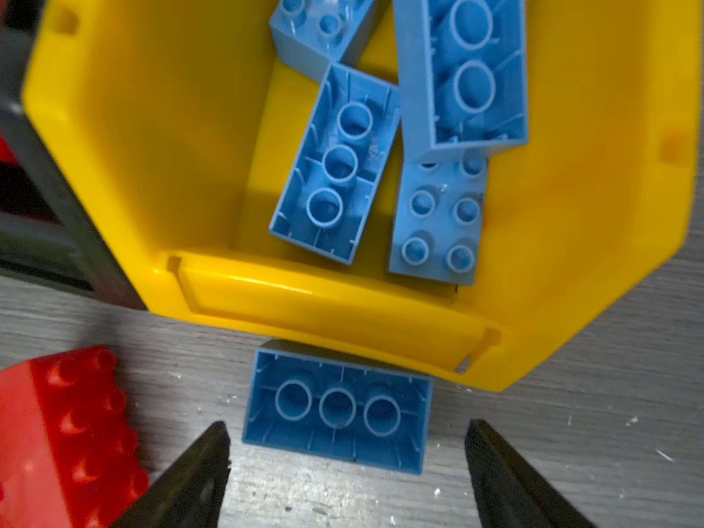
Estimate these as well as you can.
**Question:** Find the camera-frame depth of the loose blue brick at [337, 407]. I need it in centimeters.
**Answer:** 10.9 cm

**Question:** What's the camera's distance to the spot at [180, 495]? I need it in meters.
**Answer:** 0.068 m

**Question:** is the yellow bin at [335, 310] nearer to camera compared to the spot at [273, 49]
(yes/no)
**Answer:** yes

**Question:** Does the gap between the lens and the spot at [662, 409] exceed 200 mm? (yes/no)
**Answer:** no

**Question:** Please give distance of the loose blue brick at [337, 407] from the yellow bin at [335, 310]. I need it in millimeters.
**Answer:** 41 mm

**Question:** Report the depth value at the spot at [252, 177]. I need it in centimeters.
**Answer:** 12.9 cm

